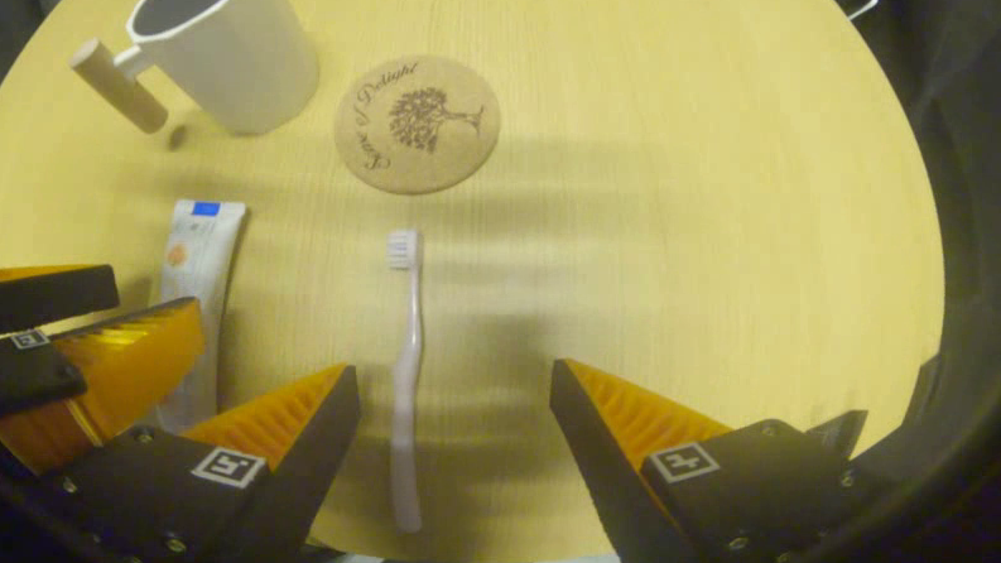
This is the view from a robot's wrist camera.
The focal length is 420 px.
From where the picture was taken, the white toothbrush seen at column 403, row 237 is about twenty-two centimetres away.
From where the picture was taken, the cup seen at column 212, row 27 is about fifteen centimetres away.
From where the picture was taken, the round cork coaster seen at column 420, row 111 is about twenty-five centimetres away.
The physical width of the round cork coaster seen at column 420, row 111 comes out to ten centimetres.
